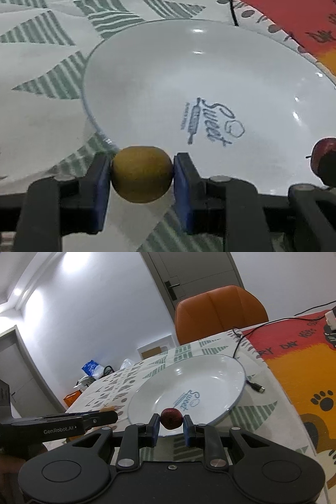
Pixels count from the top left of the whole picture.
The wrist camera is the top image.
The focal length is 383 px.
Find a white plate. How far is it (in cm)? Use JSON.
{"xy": [250, 63], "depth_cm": 33.0}
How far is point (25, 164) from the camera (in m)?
0.230
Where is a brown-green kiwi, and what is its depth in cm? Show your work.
Location: (141, 173)
Endpoints: (142, 146), (142, 203)
Size in pixels = 203 - 146 = 57 px
Physical size ≈ 2.1 cm
Distance = focal length × physical size / size in pixels = 383 × 2.1 / 57 = 14.1 cm
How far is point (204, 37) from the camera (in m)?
0.337
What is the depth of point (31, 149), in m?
0.241
